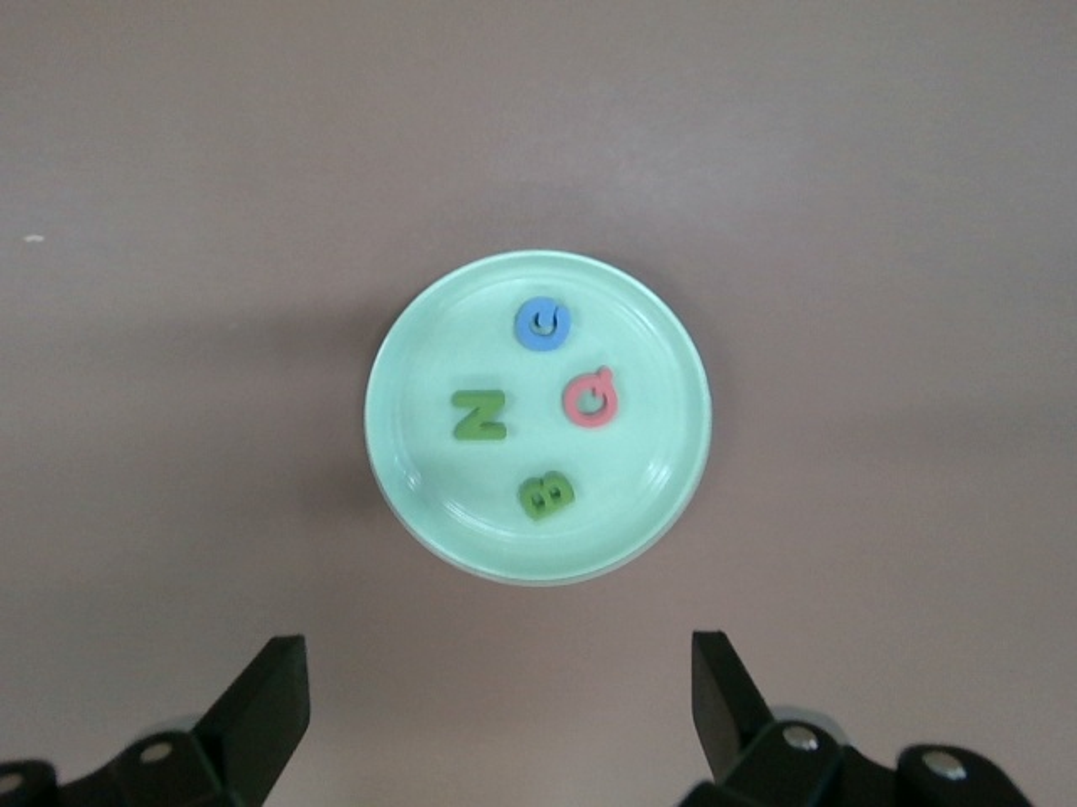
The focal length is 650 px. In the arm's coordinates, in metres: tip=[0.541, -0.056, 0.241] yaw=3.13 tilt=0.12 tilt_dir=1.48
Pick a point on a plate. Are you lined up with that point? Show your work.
Plate: pixel (535, 419)
Where the gripper would land: (524, 413)
Error right in the image ≈ 0.008 m
Error up in the image ≈ -0.004 m
Image right, in the arm's axes = (cos(yaw), sin(yaw)) = (cos(3.13), sin(3.13)) = (-1.000, 0.012)
Image up, in the arm's axes = (-sin(yaw), cos(yaw)) = (-0.012, -1.000)
Move = error right × image right + error up × image up = 0.008 × (-1.000, 0.012) + (-0.004) × (-0.012, -1.000) = (-0.008, 0.004) m
Goal = tip + move = (0.541, -0.056) + (-0.008, 0.004) = (0.533, -0.052) m
Length of the move = √((-0.008)² + 0.004²) = 0.009 m
Lined up (within 0.02 m)? 0.009 < 0.02, so yes
